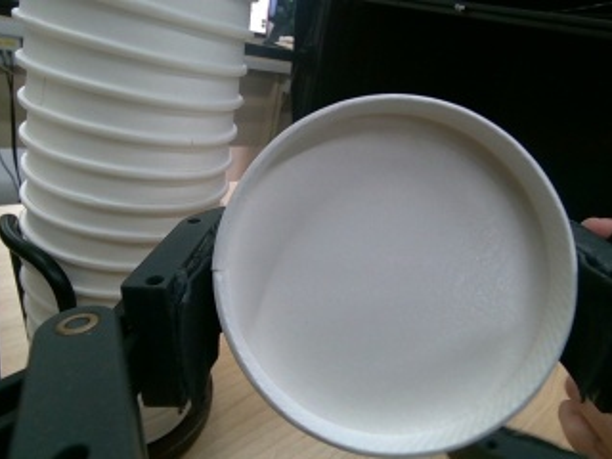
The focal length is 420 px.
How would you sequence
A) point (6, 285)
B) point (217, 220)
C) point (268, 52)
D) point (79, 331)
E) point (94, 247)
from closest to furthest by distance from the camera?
point (79, 331) → point (217, 220) → point (94, 247) → point (6, 285) → point (268, 52)

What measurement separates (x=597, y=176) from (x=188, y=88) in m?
1.117

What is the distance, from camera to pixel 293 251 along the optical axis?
8.7 centimetres

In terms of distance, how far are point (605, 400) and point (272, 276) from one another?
68 millimetres

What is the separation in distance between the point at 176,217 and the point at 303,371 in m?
0.114

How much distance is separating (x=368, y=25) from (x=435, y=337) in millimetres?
1597

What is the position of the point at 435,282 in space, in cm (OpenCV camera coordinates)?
(2.7, 1.1, 8.4)

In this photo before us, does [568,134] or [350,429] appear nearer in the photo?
[350,429]

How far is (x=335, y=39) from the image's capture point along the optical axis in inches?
58.86

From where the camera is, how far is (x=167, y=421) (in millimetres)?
234

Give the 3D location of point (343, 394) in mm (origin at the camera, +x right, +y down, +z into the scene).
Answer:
(8, 33, 83)

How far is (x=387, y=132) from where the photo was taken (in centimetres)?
8.4

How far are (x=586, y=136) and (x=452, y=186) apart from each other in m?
1.147

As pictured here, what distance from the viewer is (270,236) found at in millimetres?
86

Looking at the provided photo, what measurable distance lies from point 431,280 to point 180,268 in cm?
4.9

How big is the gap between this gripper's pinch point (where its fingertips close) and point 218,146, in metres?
0.097

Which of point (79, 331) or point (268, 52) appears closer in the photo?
point (79, 331)

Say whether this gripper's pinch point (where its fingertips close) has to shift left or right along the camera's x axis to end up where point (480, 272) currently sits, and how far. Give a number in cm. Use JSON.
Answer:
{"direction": "right", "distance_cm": 2.0}

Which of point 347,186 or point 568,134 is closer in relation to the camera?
point 347,186

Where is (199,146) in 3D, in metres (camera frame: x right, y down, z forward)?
(-0.042, -0.033, 0.169)

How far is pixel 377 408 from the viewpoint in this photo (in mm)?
81

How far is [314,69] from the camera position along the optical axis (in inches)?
59.75

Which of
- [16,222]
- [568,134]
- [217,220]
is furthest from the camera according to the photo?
[568,134]

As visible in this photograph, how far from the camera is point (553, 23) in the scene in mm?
993

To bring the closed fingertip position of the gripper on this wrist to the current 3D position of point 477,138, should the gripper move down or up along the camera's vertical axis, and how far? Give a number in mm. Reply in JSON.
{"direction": "up", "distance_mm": 26}

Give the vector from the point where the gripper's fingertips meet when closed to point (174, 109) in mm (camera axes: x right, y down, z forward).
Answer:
(-65, -52, 45)

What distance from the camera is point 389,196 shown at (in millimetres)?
86
